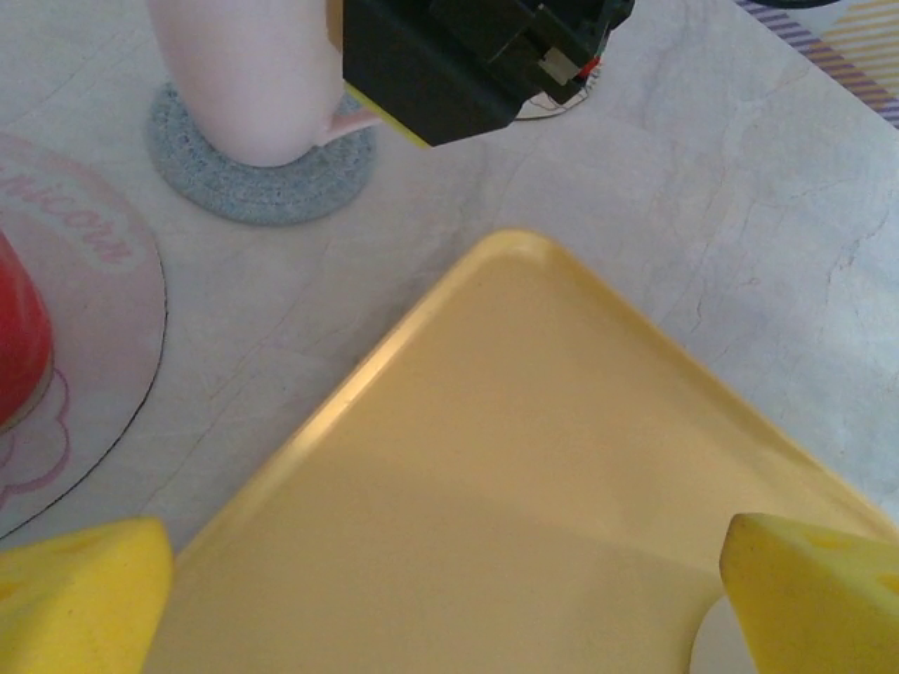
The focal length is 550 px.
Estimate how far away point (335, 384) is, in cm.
22.8
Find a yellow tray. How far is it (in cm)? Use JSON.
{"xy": [534, 465], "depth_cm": 23.6}
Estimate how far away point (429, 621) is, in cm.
20.0
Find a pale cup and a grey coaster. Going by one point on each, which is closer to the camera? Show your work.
Pale cup: pixel (247, 70), depth ≈ 19.1 cm
Grey coaster: pixel (264, 180), depth ≈ 25.2 cm
Depths: 19.1 < 25.2
Closer to the camera: pale cup
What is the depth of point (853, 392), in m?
0.312
